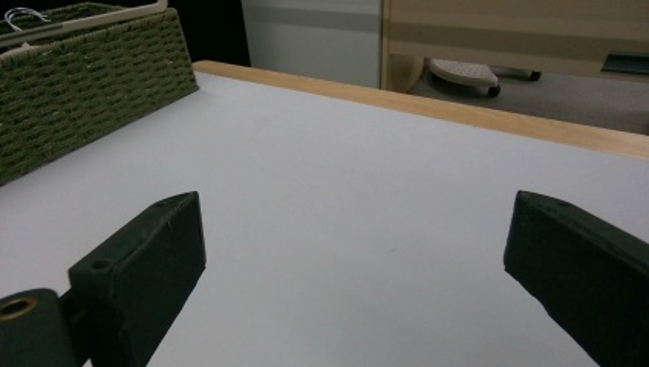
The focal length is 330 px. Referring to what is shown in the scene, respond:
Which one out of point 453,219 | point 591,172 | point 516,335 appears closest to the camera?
point 516,335

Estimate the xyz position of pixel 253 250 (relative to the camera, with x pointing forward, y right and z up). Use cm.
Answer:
(27.3, -5.8, -5.5)

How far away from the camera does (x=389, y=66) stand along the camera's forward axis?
1541mm

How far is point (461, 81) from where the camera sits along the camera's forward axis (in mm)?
1755

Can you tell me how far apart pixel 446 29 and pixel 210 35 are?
3.074 ft

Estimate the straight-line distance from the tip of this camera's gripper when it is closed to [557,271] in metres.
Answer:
0.060

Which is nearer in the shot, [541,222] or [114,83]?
[541,222]

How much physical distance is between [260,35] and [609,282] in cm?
190.1

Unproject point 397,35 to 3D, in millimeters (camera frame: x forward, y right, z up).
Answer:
(1434, 316, 637)

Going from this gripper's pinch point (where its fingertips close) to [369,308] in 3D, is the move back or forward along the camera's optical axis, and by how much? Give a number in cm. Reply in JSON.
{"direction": "forward", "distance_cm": 11.3}

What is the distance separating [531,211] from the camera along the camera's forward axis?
8.4 centimetres

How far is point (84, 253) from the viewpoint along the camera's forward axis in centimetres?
28.4

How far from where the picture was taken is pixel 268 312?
0.229 meters

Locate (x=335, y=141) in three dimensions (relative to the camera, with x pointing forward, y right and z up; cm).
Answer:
(39.3, 1.4, 4.9)

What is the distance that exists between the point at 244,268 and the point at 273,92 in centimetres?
33.2

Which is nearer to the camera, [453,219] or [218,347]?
[218,347]

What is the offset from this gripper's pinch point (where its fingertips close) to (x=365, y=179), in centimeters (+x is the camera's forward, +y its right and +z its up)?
(22.0, 3.2, 1.0)

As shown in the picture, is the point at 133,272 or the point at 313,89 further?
the point at 313,89

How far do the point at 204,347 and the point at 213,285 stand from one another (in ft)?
0.155

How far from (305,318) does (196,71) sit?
23.38 inches

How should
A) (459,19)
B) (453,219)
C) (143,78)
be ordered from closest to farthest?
(453,219) → (143,78) → (459,19)

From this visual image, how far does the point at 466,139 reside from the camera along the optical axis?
1.229ft

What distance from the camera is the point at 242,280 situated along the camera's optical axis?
0.250 metres

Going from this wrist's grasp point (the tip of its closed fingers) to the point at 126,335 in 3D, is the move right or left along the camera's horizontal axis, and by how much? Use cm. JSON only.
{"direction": "left", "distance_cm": 4.5}

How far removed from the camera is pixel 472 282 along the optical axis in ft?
0.769

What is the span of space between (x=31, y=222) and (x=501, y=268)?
42.1cm

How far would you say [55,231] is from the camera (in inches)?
12.09
